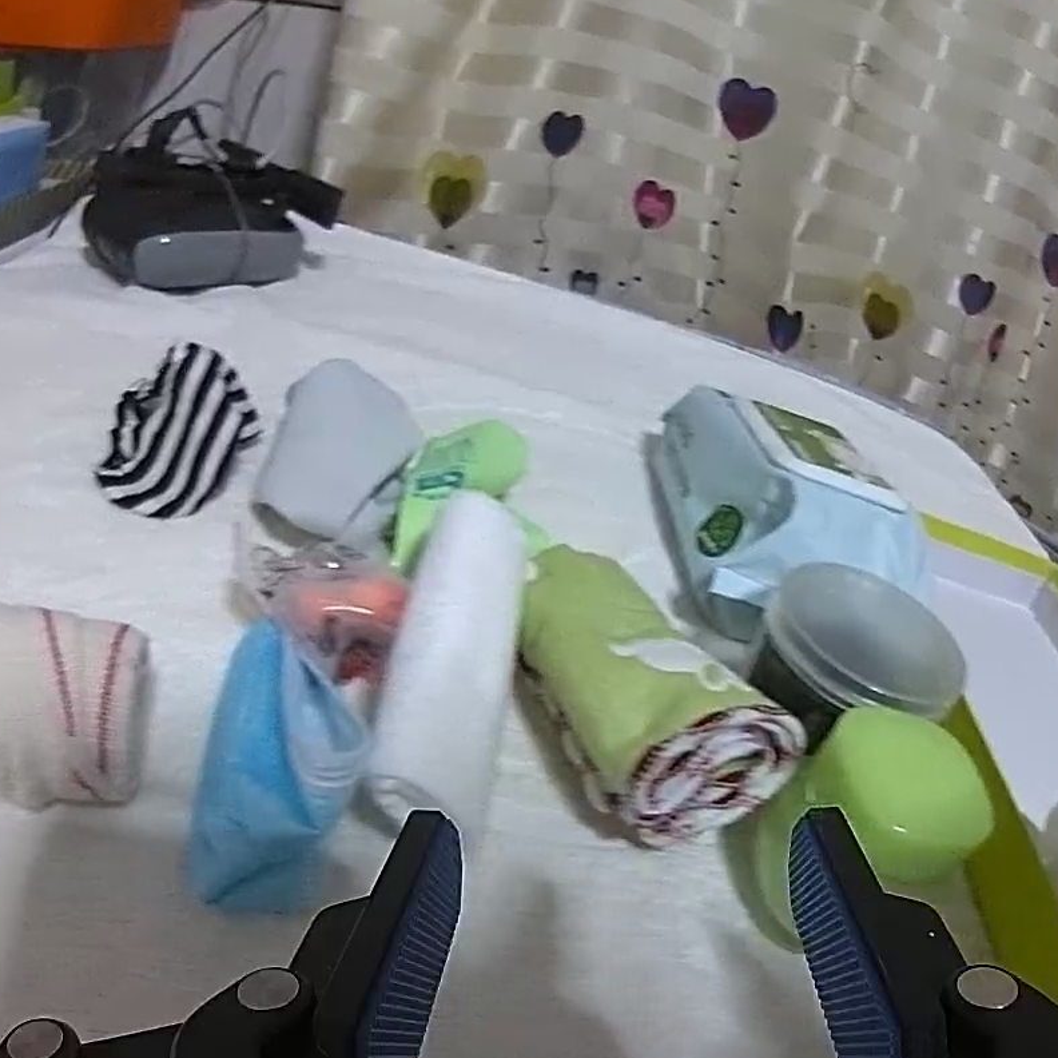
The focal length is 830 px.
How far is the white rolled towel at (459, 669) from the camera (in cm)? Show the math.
Actual size ≈ 3.3 cm
Edge pixels: (389, 656), (514, 680)
Size in pixels = √((514 - 389)² + (680 - 656)²) = 127 px
Distance = focal length · actual size / size in pixels = 830 · 3.3 / 127 = 21.6 cm
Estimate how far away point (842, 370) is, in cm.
87.0
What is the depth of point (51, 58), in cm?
47.7
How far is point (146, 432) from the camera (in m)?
0.250
